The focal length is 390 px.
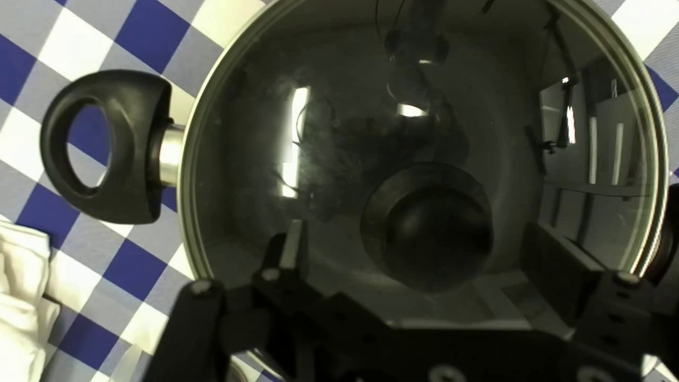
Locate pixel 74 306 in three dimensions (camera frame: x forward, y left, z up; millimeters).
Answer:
(342, 234, -100)

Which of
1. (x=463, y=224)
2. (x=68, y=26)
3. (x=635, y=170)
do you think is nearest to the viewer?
(x=463, y=224)

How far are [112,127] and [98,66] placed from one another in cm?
13.0

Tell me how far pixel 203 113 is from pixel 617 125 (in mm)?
209

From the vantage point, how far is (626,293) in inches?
4.29

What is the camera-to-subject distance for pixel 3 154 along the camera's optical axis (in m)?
0.312

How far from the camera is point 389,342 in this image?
84mm

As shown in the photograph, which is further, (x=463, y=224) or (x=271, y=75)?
(x=271, y=75)

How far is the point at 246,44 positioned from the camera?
18.5cm

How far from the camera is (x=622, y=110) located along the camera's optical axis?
19.6cm

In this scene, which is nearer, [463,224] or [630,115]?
[463,224]

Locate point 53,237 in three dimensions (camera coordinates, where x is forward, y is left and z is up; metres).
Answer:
(0.328, 0.243, -0.038)

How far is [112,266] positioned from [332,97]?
270 mm

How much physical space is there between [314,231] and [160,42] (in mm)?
202

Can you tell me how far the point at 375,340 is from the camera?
84 millimetres

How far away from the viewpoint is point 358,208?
7.37 inches

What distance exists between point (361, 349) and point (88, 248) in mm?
331

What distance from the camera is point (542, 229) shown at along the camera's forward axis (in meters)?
0.148

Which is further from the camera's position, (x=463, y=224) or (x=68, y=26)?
(x=68, y=26)

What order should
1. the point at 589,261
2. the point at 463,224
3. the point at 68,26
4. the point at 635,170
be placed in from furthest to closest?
the point at 68,26 → the point at 635,170 → the point at 463,224 → the point at 589,261

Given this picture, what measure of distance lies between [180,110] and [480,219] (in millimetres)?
241

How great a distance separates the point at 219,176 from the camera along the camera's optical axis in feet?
0.641

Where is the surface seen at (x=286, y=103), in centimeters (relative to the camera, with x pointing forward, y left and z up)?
(17.8, 2.5, 4.1)
